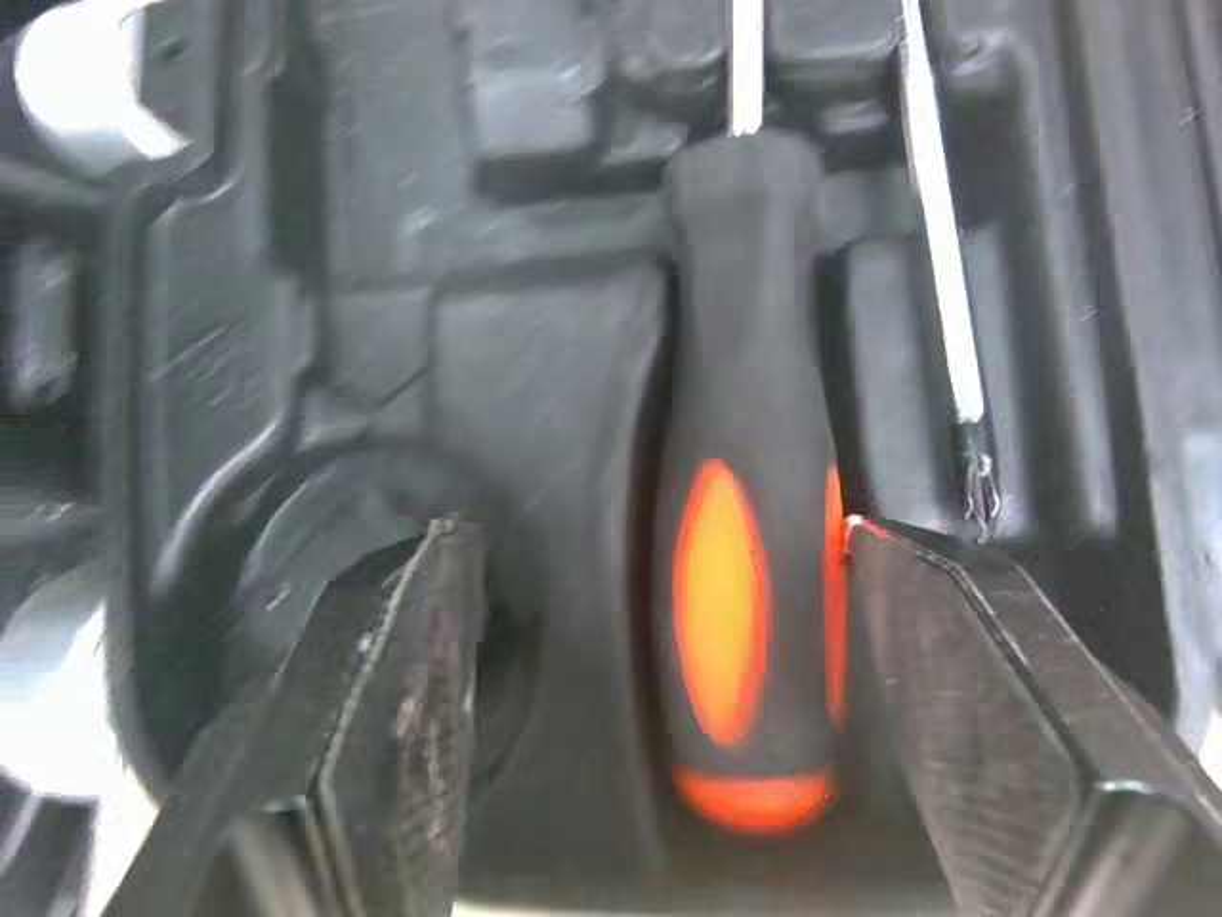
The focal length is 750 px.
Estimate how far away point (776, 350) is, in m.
0.090
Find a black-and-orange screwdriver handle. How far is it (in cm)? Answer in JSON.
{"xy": [736, 575], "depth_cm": 8.8}
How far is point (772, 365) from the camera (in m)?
0.090
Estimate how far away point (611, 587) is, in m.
0.102
